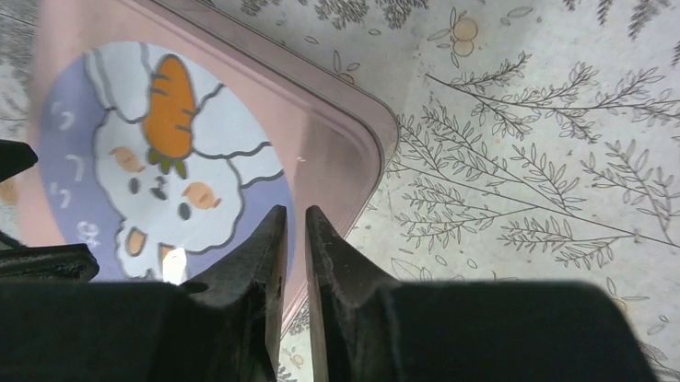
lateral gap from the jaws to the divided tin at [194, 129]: 45 millimetres left
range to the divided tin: 179 millimetres
